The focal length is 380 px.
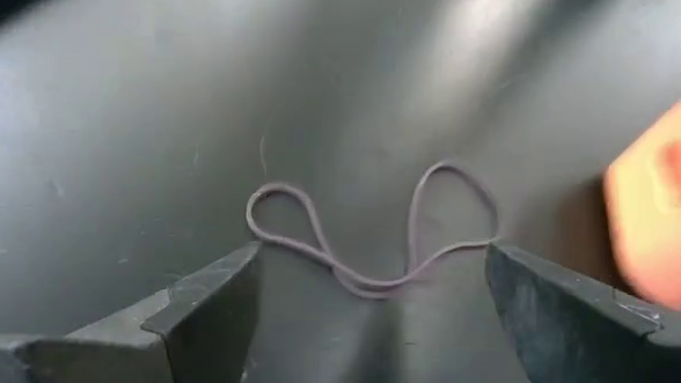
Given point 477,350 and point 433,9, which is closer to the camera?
point 477,350

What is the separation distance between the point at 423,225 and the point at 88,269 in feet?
0.429

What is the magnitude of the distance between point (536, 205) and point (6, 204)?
225 mm

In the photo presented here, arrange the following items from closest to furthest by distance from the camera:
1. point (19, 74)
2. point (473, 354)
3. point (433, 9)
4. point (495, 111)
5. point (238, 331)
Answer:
point (238, 331), point (473, 354), point (19, 74), point (495, 111), point (433, 9)

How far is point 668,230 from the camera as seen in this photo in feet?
0.491

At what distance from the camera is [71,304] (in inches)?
4.90

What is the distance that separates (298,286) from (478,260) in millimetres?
80

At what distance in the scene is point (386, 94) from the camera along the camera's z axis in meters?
0.202

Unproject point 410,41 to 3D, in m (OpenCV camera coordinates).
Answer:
(0.043, -0.092, 0.229)

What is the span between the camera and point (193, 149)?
0.532 feet

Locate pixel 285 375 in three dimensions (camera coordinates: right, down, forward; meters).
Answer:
(-0.019, 0.063, 0.127)

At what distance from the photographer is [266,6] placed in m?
0.217

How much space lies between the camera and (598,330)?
65 millimetres

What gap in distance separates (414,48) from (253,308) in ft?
0.616

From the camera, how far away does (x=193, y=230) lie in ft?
0.475

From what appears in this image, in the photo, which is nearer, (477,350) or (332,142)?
(477,350)

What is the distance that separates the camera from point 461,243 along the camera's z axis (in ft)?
0.544

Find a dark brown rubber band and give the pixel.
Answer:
[375, 282]
